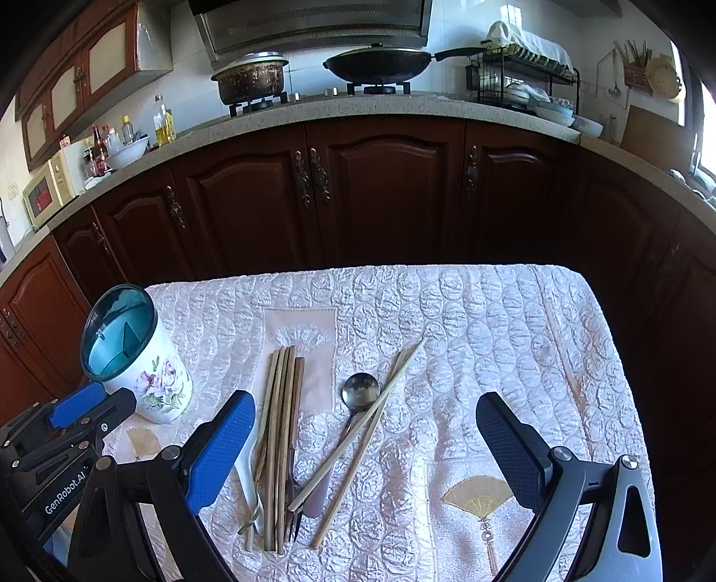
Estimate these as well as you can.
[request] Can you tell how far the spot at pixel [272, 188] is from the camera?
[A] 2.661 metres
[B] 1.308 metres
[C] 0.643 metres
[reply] [C] 0.643 metres
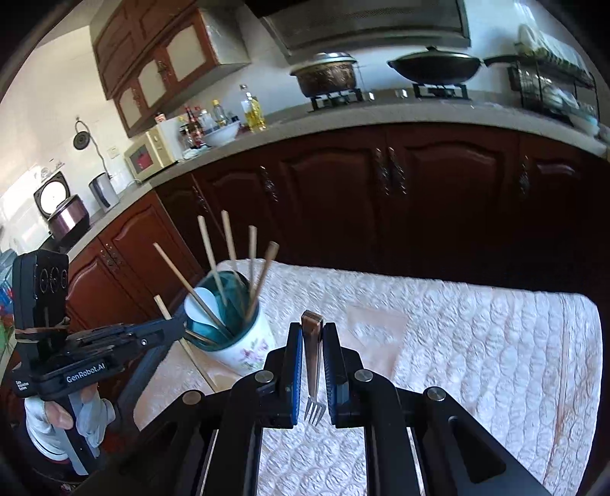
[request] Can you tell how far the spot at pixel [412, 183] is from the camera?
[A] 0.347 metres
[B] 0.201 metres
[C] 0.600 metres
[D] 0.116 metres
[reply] [C] 0.600 metres
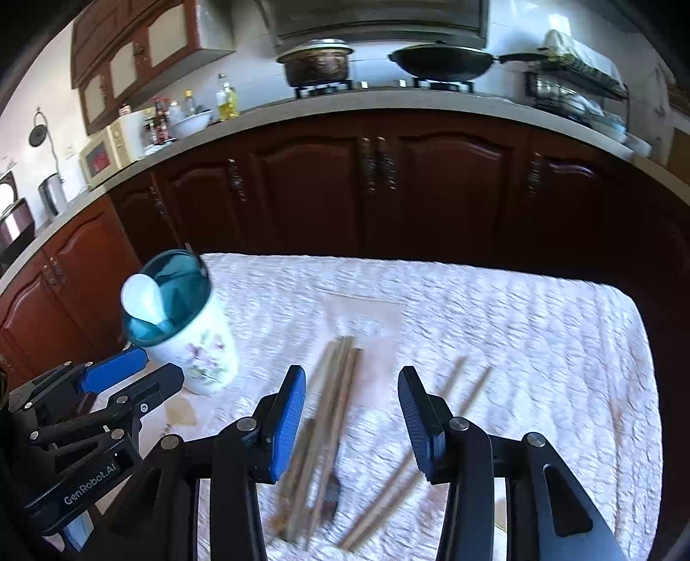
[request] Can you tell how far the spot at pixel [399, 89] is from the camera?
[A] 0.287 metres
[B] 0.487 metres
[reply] [B] 0.487 metres
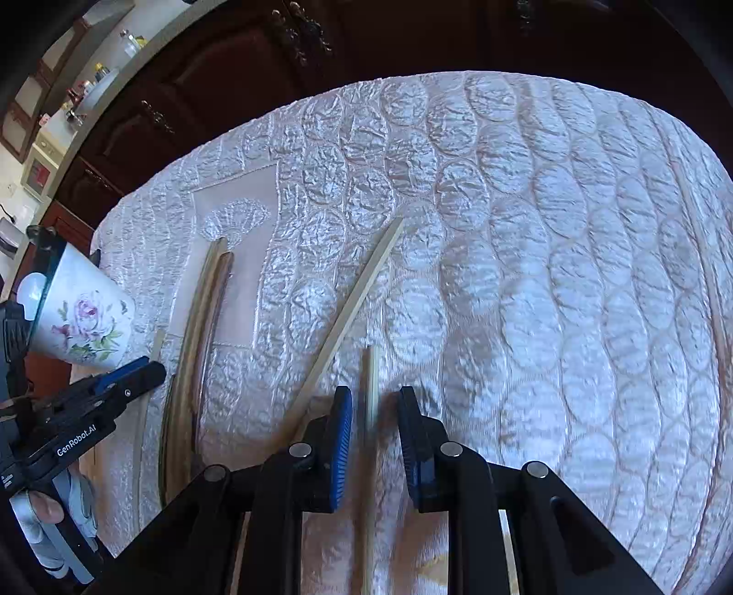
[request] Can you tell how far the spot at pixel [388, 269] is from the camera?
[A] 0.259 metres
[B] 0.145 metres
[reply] [B] 0.145 metres
